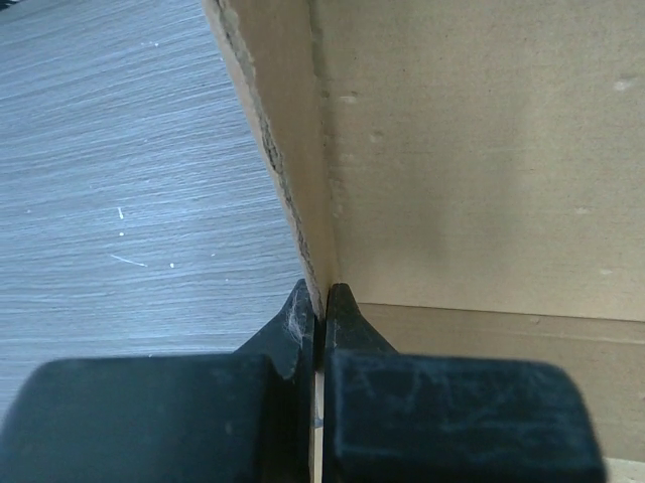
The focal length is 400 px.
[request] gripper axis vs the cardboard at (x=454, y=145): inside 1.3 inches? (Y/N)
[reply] N
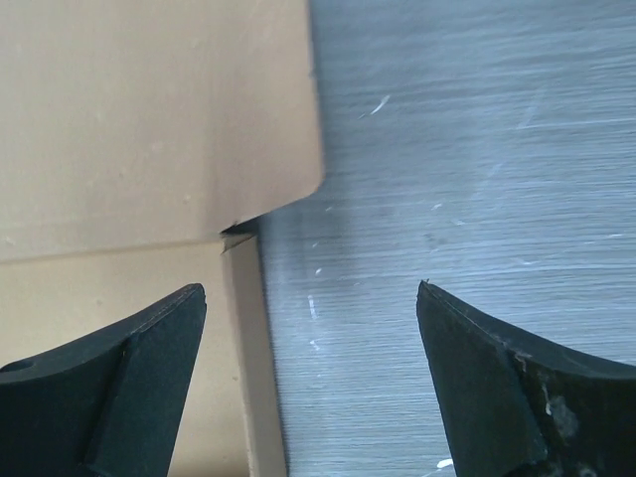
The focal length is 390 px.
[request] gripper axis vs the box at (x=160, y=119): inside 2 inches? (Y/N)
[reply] N
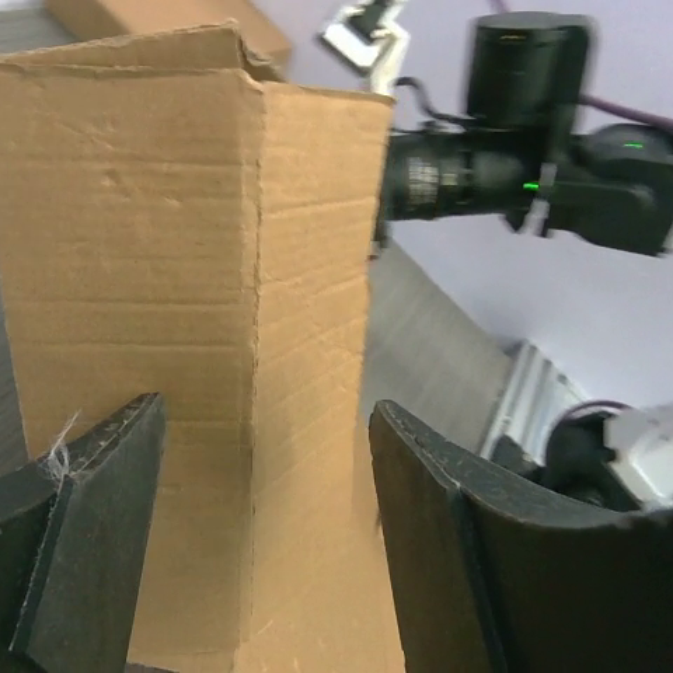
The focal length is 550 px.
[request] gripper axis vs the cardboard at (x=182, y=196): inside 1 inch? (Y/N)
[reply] N
